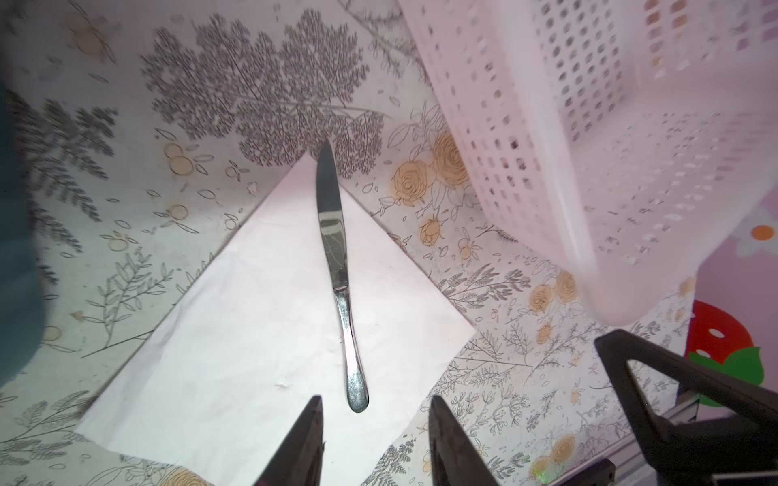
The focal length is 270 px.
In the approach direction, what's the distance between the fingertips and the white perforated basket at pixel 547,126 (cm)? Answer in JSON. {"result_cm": 4.5}
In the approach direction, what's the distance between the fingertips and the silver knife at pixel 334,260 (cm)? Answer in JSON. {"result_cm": 10.5}
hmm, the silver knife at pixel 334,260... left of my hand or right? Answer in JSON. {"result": "left"}
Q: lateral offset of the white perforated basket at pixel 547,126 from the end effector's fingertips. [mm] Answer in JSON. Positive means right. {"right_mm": 62}
